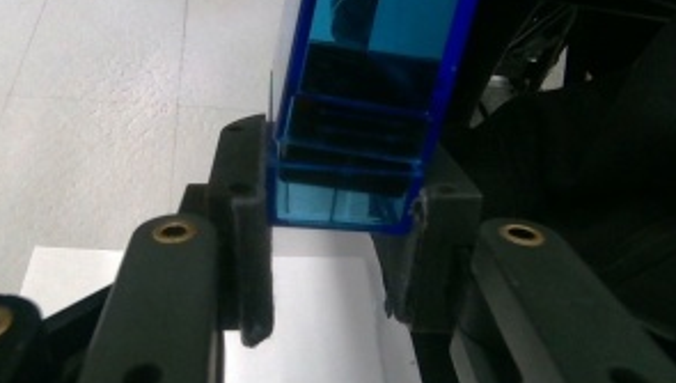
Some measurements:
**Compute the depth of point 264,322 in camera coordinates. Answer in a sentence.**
Its depth is about 3.6 inches.

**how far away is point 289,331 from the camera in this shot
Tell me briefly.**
Roughly 8.2 inches from the viewpoint.

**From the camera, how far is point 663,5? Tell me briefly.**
Around 14.5 inches.

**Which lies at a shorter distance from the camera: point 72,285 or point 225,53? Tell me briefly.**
Point 72,285.

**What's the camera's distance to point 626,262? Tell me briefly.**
10.8 inches, roughly.

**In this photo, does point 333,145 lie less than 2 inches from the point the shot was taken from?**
no

